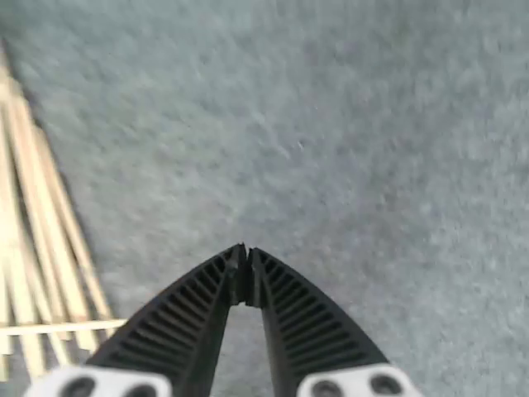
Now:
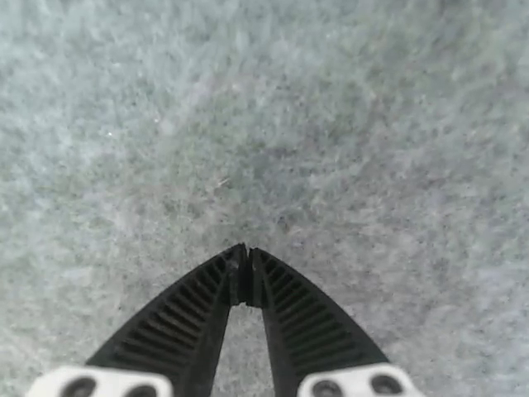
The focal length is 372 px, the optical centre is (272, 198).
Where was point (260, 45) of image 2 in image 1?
[263, 182]
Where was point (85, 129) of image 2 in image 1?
[193, 228]
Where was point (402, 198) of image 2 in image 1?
[339, 238]
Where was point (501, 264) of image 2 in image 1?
[397, 263]
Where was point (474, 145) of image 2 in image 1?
[367, 209]
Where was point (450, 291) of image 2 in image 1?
[374, 280]
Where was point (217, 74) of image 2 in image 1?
[247, 196]
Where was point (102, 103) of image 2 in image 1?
[199, 216]
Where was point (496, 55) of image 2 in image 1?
[367, 169]
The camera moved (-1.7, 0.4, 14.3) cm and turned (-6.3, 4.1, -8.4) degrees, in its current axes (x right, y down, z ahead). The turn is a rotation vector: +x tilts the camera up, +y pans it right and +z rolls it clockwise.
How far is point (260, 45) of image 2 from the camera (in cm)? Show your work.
In image 1: (263, 182)
Lens distortion: small
Corrected for the turn = (263, 182) rotated by (6.3, -4.1, 8.4) degrees = (242, 138)
Parallax in y = 138 - 45 = 93 px
Pixels from centre = 138 - 198 = -60 px
Depth = (focal length * move down - pixels from centre * move ahead) / parallax = (372 * 0.4 - (-60) * 14.3) / 93 = (148.8 - (-858)) / 93 = 1006.8 / 93 = 10.8 cm
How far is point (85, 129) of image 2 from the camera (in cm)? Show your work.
In image 1: (193, 228)
Lens distortion: small
Corrected for the turn = (193, 228) rotated by (6.3, -4.1, 8.4) degrees = (164, 173)
Parallax in x = 164 - 85 = 79 px
Pixels from centre = 164 - 272 = -108 px
Depth = (focal length * move right - pixels from centre * move ahead) / parallax = (372 * (-1.7) - (-108) * 14.3) / 79 = (-632.4 - (-1544.4)) / 79 = 912 / 79 = 11.5 cm
